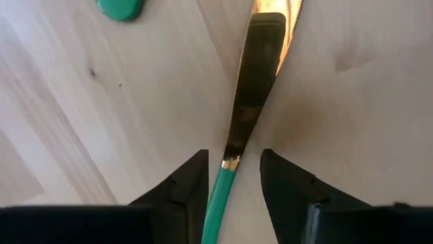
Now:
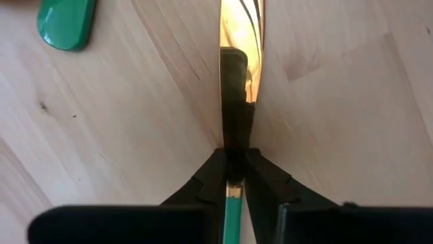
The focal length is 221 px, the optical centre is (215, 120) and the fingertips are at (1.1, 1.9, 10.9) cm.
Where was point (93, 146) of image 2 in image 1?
[133, 114]
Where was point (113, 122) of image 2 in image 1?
[153, 93]
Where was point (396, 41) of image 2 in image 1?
out of view
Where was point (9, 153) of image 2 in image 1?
[61, 113]
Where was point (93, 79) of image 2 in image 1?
[140, 50]
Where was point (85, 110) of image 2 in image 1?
[129, 79]
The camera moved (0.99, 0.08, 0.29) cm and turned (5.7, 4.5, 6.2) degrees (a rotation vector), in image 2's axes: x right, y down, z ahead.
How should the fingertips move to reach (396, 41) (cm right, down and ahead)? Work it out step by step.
Same point in image 1: out of view, so can't triangulate
Depth ≈ 9.4 cm
Right of the camera = (x − centre x) × depth / focal length = (396 − 215) × 9.4 / 221 = 7.7 cm
Down from the camera = (y − centre y) × depth / focal length = (41 − 120) × 9.4 / 221 = -3.4 cm
From the fingertips = (right, down, depth) − fingertips = (7.7, -3.4, 9.4) − (1.1, 1.9, 10.9) = (6.6, -5.3, -1.5) cm
Between the fingers? no
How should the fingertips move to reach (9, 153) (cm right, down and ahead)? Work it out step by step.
Same point in image 1: (61, 113)
Lens distortion: small
Without the rotation = (61, 113) rotated by (-5.7, -4.5, -6.2) degrees = (34, 154)
Shift in x = 34 − 9 = 25 px
Pixels from centre = 34 − 215 = -181 px
Depth = (focal length × move right − pixels from centre × move ahead) / shift = (221 × 0.99 − (-181) × 0.29) / 25 = (218.79 − (-52.49)) / 25 = 271.28 / 25 = 10.9 cm
Right of the camera = (x − centre x) × depth / focal length = (9 − 215) × 10.9 / 221 = -10.2 cm
Down from the camera = (y − centre y) × depth / focal length = (153 − 120) × 10.9 / 221 = 1.6 cm
From the fingertips = (right, down, depth) − fingertips = (-10.2, 1.6, 10.9) − (1.1, 1.9, 10.9) = (-11.3, -0.3, 0.0) cm
Between the fingers? no
